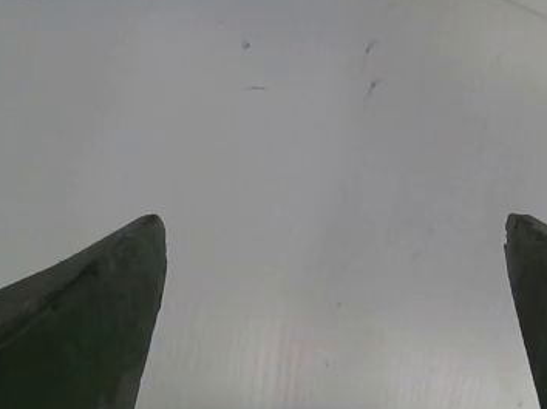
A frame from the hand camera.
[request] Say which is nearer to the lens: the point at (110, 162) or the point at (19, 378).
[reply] point at (19, 378)
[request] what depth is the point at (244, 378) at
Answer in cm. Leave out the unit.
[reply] 32.1
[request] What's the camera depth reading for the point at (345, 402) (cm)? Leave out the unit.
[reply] 31.6
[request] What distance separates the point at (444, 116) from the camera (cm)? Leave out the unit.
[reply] 29.2
